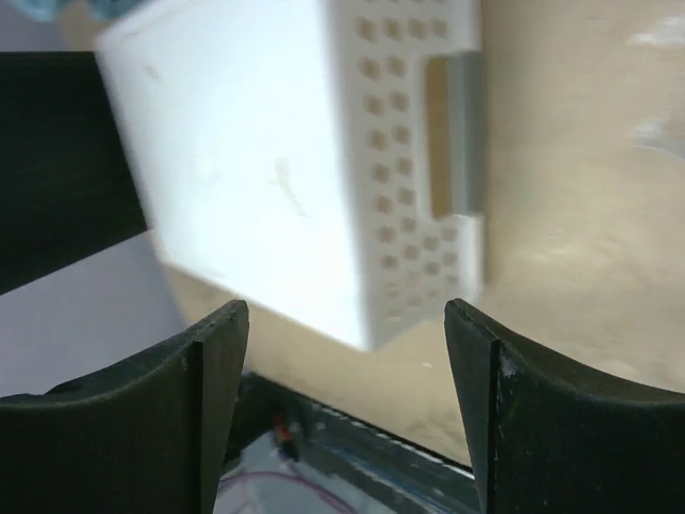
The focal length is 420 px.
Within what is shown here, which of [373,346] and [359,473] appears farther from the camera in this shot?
[359,473]

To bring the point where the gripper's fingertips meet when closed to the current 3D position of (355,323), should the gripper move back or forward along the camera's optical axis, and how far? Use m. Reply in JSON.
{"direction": "forward", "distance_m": 0.057}

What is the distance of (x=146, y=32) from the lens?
251 millimetres

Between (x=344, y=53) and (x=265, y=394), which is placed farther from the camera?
(x=265, y=394)

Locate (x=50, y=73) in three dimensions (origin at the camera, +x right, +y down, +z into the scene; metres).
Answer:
(-0.253, -0.160, 0.351)

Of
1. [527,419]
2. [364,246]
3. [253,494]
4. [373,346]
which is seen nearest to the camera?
[527,419]

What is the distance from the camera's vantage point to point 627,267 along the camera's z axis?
0.199 metres

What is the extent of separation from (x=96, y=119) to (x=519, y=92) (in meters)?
0.351

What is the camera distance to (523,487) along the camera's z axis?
8.3 centimetres

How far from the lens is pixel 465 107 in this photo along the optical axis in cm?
20.6

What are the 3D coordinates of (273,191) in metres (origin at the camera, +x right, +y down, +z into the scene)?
(-0.039, -0.036, 0.214)

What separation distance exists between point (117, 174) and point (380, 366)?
30.0 cm

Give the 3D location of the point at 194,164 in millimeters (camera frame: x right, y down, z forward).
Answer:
(-101, -64, 272)

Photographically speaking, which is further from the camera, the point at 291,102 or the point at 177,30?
the point at 177,30

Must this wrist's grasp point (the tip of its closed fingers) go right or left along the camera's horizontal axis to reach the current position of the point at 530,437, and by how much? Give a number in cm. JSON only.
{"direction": "right", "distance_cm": 3.5}

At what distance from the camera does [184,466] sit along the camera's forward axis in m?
0.092

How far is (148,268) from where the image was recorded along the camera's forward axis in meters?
0.764

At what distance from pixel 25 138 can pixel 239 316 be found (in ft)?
1.048

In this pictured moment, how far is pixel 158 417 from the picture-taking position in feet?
0.263

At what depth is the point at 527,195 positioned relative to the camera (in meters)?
0.221

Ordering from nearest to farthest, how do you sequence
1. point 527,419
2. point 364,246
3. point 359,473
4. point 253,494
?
point 527,419, point 364,246, point 359,473, point 253,494

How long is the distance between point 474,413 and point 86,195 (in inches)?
15.06

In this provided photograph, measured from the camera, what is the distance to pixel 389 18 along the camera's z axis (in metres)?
0.171

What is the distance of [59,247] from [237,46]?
11.64 inches

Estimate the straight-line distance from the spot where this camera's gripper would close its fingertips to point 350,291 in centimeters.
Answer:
5.0

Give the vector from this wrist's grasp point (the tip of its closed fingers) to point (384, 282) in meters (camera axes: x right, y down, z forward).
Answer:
(0.018, -0.007, 0.052)

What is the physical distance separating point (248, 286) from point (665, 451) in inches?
9.90
